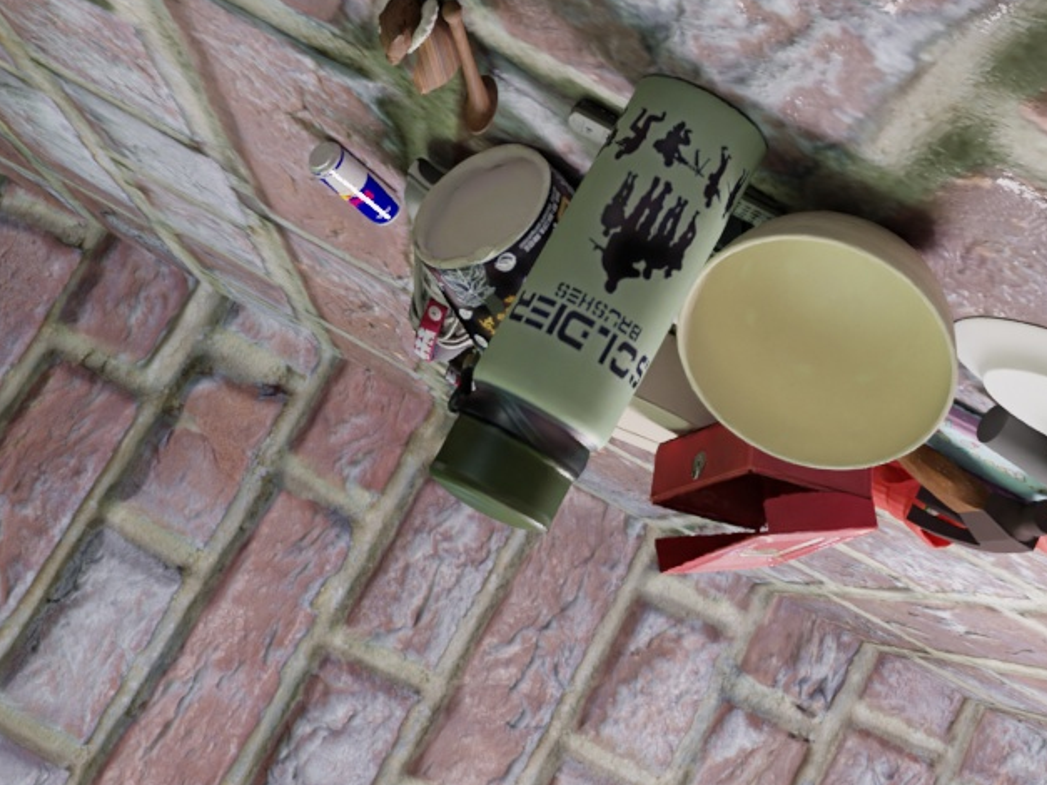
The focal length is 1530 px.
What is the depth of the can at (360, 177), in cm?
130.5
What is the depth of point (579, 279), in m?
0.726
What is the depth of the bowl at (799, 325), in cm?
83.0
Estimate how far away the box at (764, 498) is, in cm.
122.3
